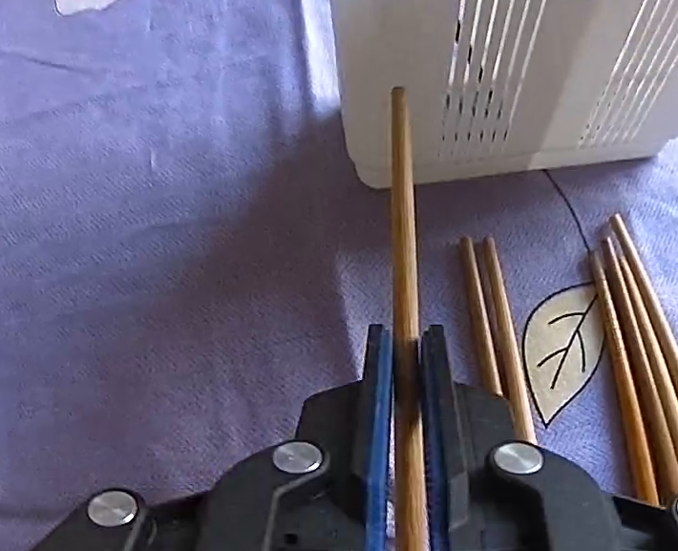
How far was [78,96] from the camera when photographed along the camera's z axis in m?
0.25

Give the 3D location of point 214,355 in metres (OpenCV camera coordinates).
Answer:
(-0.044, 0.028, 0.201)

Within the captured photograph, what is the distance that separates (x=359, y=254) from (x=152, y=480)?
4.29 inches

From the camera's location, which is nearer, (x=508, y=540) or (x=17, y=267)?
(x=508, y=540)

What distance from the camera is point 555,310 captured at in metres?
0.20

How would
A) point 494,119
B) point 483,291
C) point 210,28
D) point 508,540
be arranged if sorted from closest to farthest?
1. point 508,540
2. point 494,119
3. point 483,291
4. point 210,28

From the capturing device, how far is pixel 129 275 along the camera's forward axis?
0.705 feet

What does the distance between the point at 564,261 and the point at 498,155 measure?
4.6 cm

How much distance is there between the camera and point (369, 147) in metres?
0.20

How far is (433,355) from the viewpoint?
0.366ft

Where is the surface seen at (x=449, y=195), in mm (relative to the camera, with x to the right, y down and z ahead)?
(42, -30, 219)

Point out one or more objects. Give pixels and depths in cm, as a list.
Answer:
- purple flowered tablecloth [141, 187]: 23.0 cm
- light wooden chopstick [406, 302]: 12.4 cm

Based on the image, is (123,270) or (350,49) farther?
(123,270)

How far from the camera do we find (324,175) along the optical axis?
0.23 m

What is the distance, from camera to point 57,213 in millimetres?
228

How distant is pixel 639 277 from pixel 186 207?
0.17m

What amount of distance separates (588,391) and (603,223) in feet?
0.22

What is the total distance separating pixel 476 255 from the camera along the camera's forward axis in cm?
20.8
